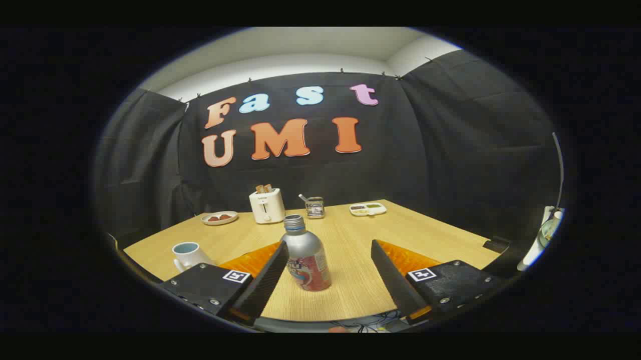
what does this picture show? a fisheye view of a gripper's two jaws around a silver bottle on a wooden table, with a toaster, a cup and some dishes nearby.
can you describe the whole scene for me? a light wooden table holds a silver metal bottle between two gripper jaws, with a white cup on the left and a plate, a white toaster, a small container and a divided dish further back. black cloth hangs behind the table, with big colorful letters on it spelling "fast umi". the view is round and dark at the edges, like it was taken through a fisheye lens.
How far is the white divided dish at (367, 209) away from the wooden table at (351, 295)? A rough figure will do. 50 cm
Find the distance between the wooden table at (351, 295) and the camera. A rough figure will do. 21 cm
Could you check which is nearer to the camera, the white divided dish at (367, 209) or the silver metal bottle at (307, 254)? The silver metal bottle
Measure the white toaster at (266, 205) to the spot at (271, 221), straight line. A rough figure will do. 9 cm
